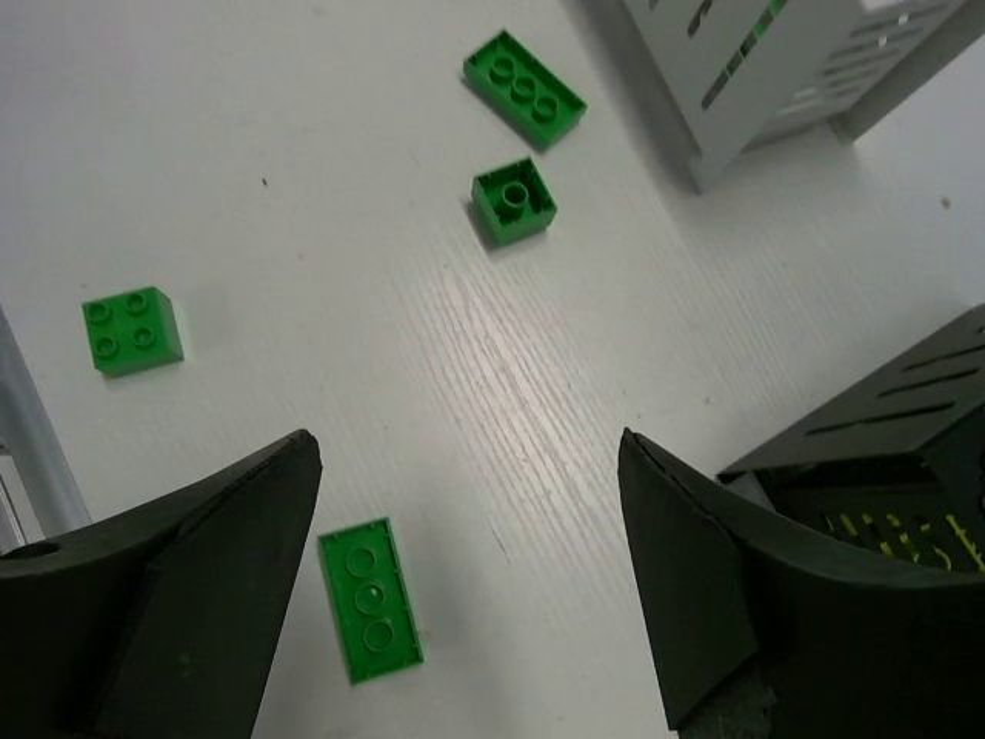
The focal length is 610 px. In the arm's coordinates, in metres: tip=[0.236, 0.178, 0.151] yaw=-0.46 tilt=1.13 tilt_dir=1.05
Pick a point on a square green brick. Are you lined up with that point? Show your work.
Square green brick: at (131, 327)
Where the gripper would land if lowered straight down: (441, 484)
Gap right in the picture ≈ -0.140 m
Gap up in the picture ≈ 0.066 m
Picture right, in the arm's axes = (cos(yaw), sin(yaw)) = (cos(-0.46), sin(-0.46)) = (0.896, -0.444)
Picture up, in the arm's axes = (-sin(yaw), cos(yaw)) = (0.444, 0.896)
Move = gap right * picture right + gap up * picture up = -0.140 * (0.896, -0.444) + 0.066 * (0.444, 0.896) = (-0.096, 0.121) m
Goal = tip + move = (0.236, 0.178) + (-0.096, 0.121) = (0.140, 0.299) m
Distance to move = sqrt((-0.096)^2 + 0.121^2) = 0.154 m
Lined up (within 0.02 m)? 0.154 >= 0.02, so no
